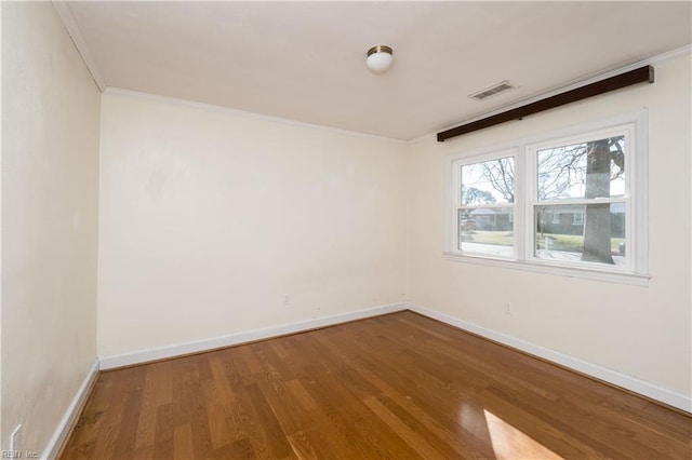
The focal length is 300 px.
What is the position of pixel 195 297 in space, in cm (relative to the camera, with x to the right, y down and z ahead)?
(-160, 72, 313)

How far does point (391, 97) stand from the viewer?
3012mm

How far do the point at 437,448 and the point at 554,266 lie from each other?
213 cm

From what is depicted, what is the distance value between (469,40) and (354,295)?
320 centimetres

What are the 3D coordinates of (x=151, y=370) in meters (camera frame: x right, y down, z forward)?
(-1.79, 1.30, 2.73)

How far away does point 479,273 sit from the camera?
3635 millimetres

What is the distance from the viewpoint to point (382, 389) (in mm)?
2439

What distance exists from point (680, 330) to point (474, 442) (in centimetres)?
181

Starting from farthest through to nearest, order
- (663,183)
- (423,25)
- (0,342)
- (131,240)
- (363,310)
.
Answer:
(363,310) > (131,240) > (663,183) > (423,25) > (0,342)

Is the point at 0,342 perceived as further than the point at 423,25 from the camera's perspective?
No

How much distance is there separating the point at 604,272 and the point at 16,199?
13.0 ft

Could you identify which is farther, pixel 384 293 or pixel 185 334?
pixel 384 293

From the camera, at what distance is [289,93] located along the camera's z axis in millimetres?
2891

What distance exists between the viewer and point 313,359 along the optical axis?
298 cm

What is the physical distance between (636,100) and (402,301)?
346 cm

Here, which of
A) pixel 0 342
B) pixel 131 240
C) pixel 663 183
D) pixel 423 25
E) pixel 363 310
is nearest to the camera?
pixel 0 342

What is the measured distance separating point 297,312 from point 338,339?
63 cm

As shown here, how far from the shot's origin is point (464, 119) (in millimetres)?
3654

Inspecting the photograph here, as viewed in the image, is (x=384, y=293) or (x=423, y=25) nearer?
(x=423, y=25)

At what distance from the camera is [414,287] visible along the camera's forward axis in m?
4.56

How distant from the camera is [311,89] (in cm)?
280

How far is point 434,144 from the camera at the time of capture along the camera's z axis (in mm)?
4250

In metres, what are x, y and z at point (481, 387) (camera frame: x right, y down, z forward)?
(1.14, 1.32, 2.48)
